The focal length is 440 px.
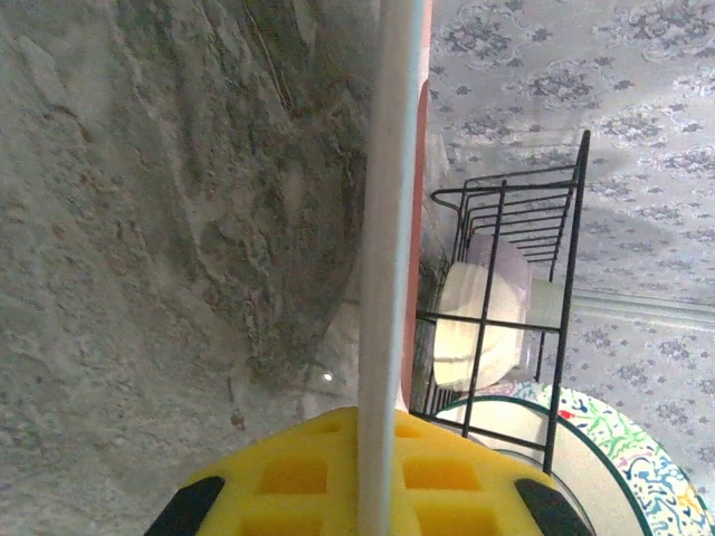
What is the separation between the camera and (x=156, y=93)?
0.11 m

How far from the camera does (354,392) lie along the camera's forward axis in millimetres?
268

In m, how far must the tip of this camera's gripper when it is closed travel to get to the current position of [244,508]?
0.04

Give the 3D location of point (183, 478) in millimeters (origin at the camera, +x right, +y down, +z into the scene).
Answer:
(-56, 66, 136)

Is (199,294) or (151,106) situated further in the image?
(199,294)

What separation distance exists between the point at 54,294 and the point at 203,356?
0.05 meters

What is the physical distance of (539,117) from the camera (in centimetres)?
41.3

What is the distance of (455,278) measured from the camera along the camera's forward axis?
36.4cm

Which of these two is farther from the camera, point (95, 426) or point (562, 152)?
point (562, 152)

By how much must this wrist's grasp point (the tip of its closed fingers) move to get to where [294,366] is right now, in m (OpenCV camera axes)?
(-0.032, 0.009, 0.102)

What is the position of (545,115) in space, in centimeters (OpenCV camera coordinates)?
(17.1, -14.3, 40.8)

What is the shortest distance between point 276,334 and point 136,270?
75mm

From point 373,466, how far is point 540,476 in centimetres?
2.5

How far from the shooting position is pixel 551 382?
85.9 cm

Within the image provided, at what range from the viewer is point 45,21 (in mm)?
85

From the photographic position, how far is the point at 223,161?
0.14 m

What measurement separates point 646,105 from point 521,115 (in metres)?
0.10

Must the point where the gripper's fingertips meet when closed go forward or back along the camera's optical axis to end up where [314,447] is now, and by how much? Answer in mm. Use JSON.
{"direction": "back", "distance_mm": 20}

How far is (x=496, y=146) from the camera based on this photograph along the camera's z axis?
1.543 ft

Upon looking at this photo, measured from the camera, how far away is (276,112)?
160mm

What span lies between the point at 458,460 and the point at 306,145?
14.6 centimetres

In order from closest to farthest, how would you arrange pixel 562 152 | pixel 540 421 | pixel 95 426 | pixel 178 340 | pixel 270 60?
pixel 95 426, pixel 178 340, pixel 270 60, pixel 540 421, pixel 562 152

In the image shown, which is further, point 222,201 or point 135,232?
point 222,201

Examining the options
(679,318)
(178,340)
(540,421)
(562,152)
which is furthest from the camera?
(679,318)

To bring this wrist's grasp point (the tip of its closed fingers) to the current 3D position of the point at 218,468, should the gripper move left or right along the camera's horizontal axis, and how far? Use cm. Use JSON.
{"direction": "left", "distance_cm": 2.3}

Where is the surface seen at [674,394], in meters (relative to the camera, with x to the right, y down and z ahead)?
(0.569, 0.230, 0.792)

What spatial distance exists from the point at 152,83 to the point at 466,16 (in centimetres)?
28.6
